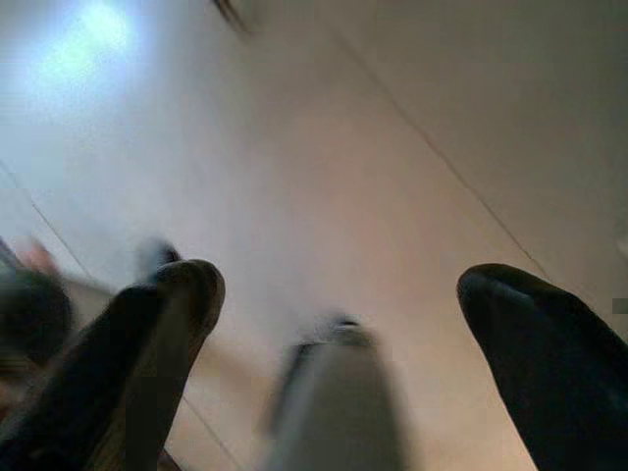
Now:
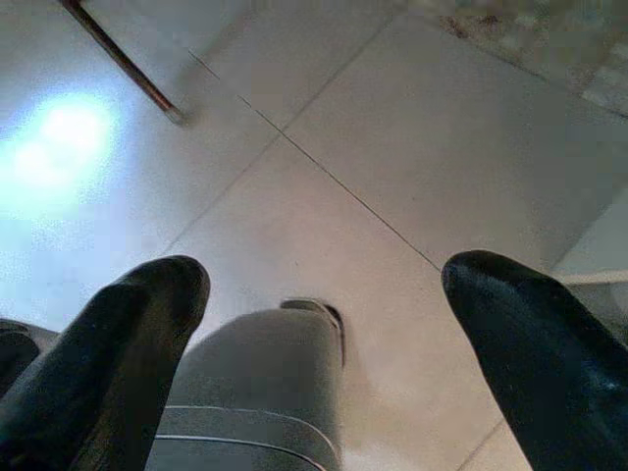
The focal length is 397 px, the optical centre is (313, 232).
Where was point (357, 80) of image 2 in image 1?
out of view
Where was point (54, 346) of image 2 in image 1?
on the gripper
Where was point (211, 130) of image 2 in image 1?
[276, 47]
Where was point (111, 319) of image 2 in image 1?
on the gripper
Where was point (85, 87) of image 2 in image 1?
out of view
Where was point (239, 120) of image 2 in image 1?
[309, 39]
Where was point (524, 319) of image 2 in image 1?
on the gripper
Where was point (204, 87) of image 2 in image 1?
out of view
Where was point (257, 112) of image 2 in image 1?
[329, 31]
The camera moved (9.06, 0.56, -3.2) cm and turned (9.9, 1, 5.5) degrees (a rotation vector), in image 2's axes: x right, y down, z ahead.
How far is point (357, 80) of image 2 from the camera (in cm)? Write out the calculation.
Match in image 1: out of view, so can't triangulate
Depth ≈ 71.4 cm
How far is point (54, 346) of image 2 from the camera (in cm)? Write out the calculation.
Match in image 1: it moves with the camera, so can't triangulate
Depth ≈ 6.5 cm
